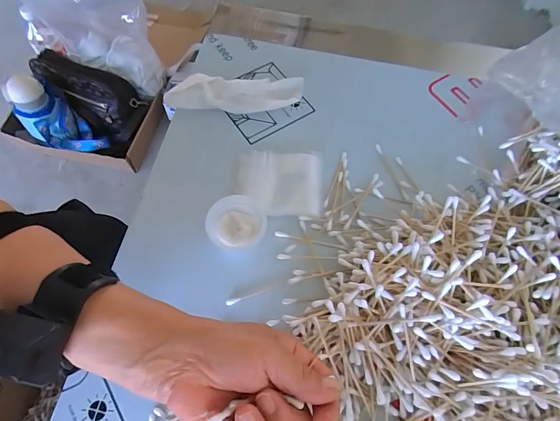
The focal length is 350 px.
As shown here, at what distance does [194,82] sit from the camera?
387 mm

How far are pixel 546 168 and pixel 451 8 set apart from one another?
129.4cm

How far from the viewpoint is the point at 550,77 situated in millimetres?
242

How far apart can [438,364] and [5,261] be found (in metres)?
0.323

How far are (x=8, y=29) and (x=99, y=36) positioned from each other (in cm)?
59.8

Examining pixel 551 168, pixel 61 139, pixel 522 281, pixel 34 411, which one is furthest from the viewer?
pixel 61 139

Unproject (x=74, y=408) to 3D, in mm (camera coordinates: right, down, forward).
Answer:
(-164, 157, 280)

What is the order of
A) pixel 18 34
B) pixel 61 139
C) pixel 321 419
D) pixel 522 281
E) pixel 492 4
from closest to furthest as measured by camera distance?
pixel 321 419
pixel 522 281
pixel 61 139
pixel 18 34
pixel 492 4

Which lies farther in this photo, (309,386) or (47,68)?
(47,68)

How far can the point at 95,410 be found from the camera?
0.280 meters

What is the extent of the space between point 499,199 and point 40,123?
0.877m

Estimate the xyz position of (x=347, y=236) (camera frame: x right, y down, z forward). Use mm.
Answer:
(66, 25, 341)

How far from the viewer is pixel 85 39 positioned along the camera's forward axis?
2.677ft

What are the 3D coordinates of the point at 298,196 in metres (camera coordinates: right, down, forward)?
(0.018, -0.014, 0.354)

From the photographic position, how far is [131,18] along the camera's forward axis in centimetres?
71.4

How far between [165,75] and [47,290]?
0.799 meters

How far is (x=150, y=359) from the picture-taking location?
0.734 ft

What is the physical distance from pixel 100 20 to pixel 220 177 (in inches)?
20.61

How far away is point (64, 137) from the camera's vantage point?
0.817m

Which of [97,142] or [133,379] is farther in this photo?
[97,142]

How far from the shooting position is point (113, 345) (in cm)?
22.9

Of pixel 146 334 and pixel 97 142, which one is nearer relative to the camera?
pixel 146 334

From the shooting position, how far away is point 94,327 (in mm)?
231
